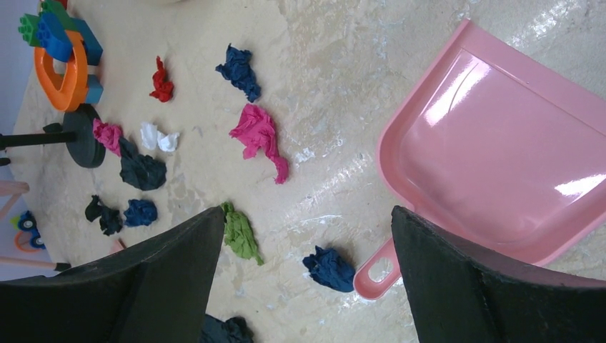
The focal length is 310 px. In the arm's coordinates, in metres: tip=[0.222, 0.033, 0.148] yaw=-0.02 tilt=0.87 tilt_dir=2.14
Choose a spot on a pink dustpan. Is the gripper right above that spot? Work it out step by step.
Pink dustpan: at (491, 149)
Spot straight below the gripper: (395, 189)
Offset right in the image ≈ 0.069 m
Offset up in the image ≈ 0.036 m
Image right, in the arm's axes = (cos(yaw), sin(yaw)) = (cos(-0.02), sin(-0.02)) = (1.000, -0.020)
Image up, in the arm's axes = (-sin(yaw), cos(yaw)) = (0.020, 1.000)
Move = offset right * image right + offset up * image up = 0.069 * (1.000, -0.020) + 0.036 * (0.020, 1.000) = (0.070, 0.035) m
Goal = tip + move = (0.222, 0.033) + (0.070, 0.035) = (0.292, 0.068) m
Length of the move = sqrt(0.070^2 + 0.035^2) = 0.078 m
Lined up (within 0.02 m)? 0.078 >= 0.02, so no
